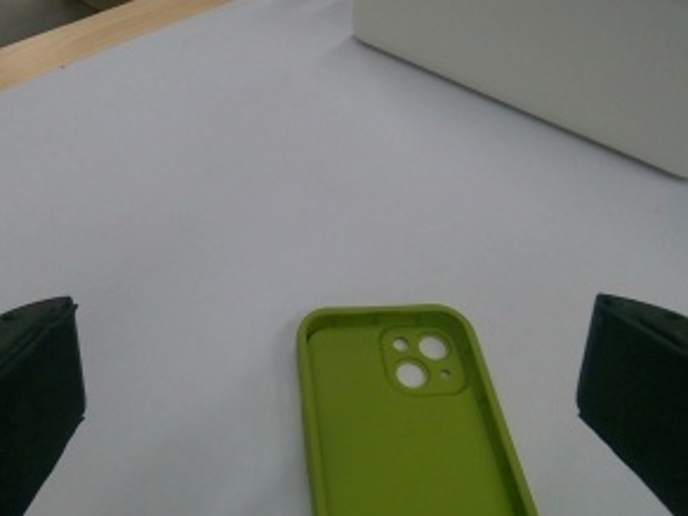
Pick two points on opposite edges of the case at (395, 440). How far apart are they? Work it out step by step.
True size: about 7.6 cm
Opposite edges: (307, 448), (507, 430)
Size in the image = sqrt((507 - 307)^2 + (448 - 430)^2) = 201 px
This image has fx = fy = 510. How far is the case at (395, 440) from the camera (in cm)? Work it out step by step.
Distance = focal length * true size / size in the image = 510 * 7.6 / 201 = 19.3 cm
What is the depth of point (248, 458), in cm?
19.2
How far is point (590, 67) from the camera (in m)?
0.29
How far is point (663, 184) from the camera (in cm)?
30.1
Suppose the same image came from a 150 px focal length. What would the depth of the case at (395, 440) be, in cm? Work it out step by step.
Distance = focal length * true size / size in the image = 150 * 7.6 / 201 = 5.7 cm
